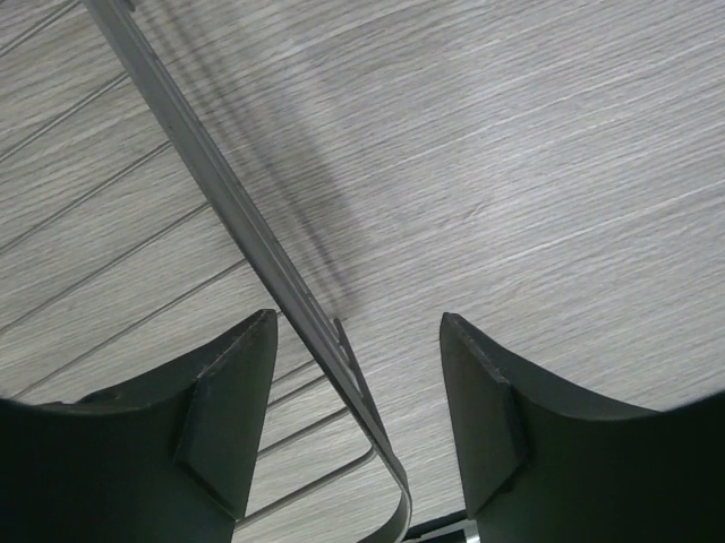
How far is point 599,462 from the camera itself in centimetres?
5.1

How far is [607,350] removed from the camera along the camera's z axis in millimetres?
256

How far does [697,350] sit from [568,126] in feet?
0.52

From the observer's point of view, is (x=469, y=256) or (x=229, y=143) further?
(x=469, y=256)

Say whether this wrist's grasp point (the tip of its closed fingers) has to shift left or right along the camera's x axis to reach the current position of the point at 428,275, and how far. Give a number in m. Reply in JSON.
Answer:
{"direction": "right", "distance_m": 0.037}

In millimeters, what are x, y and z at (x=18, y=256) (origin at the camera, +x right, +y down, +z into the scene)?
(-173, -7, 220)

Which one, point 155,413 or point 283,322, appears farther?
point 283,322

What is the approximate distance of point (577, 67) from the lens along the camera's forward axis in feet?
0.69

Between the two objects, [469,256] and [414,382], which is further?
[414,382]

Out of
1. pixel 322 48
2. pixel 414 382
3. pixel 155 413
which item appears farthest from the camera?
pixel 414 382

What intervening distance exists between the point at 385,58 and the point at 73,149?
0.15 meters

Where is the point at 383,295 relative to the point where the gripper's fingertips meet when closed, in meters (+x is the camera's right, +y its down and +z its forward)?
(0.013, -0.005, 0.089)

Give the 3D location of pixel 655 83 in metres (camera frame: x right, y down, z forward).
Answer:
(0.143, -0.092, 0.215)

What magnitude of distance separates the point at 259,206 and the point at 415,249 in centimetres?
8.2

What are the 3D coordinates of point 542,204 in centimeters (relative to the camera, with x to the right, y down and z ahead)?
(9.2, -3.5, 22.9)

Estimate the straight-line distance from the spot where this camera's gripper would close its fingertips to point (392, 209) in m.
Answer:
0.09

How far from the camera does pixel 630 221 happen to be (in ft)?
0.77

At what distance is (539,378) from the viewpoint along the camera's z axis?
8.9cm

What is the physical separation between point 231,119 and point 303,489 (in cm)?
21.8

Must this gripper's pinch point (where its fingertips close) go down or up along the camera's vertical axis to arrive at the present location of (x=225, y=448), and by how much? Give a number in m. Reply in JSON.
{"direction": "down", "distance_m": 0.019}

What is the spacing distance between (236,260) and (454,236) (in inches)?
4.48

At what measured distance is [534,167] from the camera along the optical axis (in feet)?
0.73

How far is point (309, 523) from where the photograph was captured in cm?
28.0

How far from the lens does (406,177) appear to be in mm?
221

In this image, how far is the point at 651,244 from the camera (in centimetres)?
23.9

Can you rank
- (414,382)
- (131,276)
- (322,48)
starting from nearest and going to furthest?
(322,48) → (131,276) → (414,382)

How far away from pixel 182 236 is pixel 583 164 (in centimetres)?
20.7
